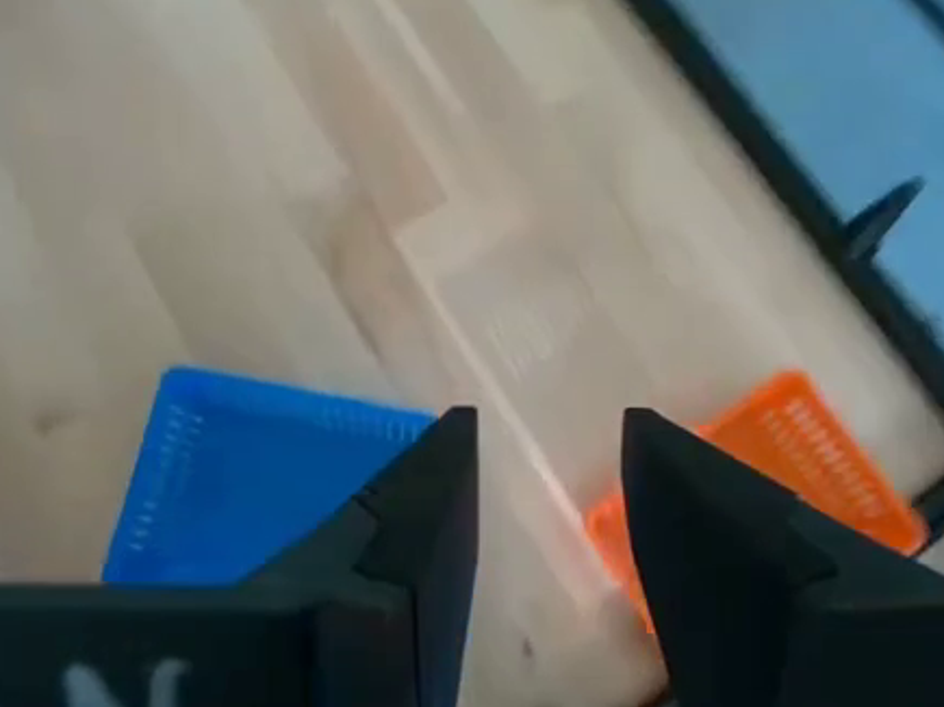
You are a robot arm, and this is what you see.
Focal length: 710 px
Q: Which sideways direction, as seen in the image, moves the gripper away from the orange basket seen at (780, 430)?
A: left
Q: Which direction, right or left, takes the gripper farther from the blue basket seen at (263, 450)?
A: right
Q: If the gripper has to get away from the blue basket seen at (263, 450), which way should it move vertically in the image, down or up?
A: up
